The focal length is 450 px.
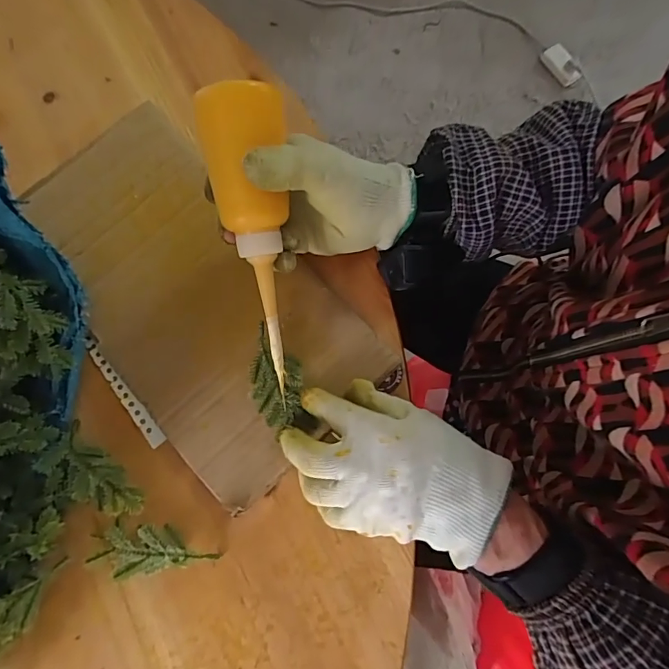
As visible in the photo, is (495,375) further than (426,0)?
No

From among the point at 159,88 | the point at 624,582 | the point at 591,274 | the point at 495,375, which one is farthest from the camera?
the point at 495,375

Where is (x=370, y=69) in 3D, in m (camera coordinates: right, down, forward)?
(0.104, -0.763, 1.286)

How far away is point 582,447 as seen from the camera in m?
0.317

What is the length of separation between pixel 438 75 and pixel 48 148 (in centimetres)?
114.6

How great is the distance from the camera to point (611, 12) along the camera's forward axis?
1301 mm

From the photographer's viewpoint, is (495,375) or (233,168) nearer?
(233,168)

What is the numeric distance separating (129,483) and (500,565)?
0.854 ft

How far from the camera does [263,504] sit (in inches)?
12.78

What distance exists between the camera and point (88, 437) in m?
0.347

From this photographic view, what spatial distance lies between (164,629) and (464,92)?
136.2 cm

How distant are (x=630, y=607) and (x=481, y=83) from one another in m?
1.327

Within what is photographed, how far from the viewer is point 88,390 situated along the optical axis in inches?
14.04

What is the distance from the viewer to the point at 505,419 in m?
0.439

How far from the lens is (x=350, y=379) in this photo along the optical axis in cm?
33.2

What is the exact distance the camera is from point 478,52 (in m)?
1.252

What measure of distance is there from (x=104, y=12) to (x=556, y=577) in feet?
1.933

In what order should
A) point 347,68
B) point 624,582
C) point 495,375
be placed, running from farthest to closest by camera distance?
1. point 347,68
2. point 495,375
3. point 624,582

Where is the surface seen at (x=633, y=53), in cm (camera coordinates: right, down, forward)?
(78.7, -73.9, 117.6)

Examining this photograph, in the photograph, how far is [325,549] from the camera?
319 millimetres

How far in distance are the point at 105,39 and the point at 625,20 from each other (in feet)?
4.935

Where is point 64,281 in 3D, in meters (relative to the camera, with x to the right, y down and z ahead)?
(-0.196, -0.038, 0.325)

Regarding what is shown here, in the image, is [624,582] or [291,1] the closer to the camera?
[624,582]
